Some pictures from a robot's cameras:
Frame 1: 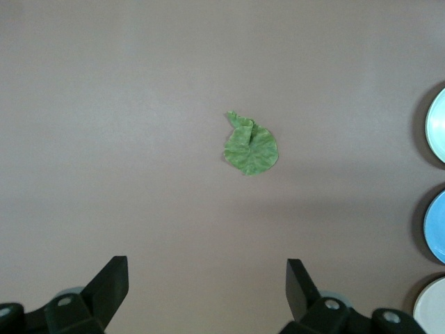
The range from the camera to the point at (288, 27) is 56.4 cm.
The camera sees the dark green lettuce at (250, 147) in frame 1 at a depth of 58.5 cm.
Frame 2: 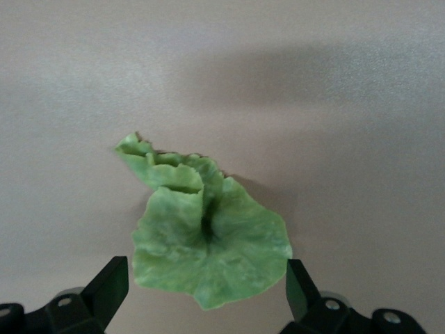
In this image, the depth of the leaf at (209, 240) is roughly 18.9 cm.
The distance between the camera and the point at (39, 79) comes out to 16.5 cm.
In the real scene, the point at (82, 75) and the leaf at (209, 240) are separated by 13.4 cm, point to point.
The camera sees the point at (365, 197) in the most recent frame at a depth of 18.5 cm.
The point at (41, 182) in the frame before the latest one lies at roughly 60.4 cm from the camera.
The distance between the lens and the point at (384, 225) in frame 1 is 60.1 cm.
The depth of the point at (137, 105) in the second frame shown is 16.8 cm.
